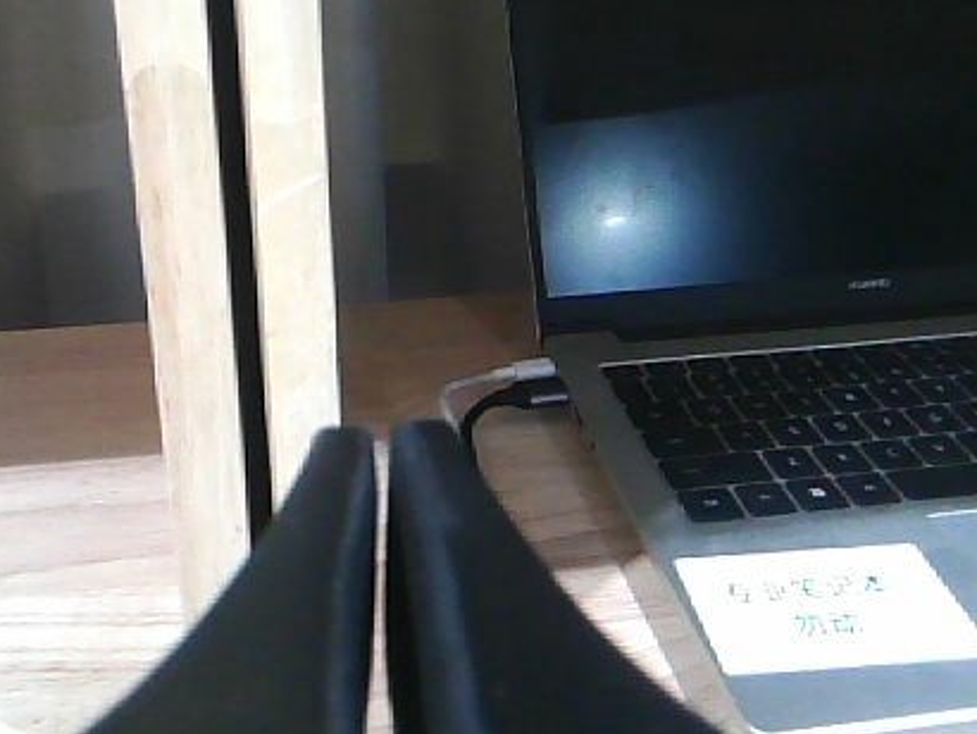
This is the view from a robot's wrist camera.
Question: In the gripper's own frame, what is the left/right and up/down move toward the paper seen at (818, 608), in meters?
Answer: It's 0.14 meters right and 0.17 meters down in the gripper's frame.

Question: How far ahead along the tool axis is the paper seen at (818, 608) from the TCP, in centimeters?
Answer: Looks like 19 centimeters.

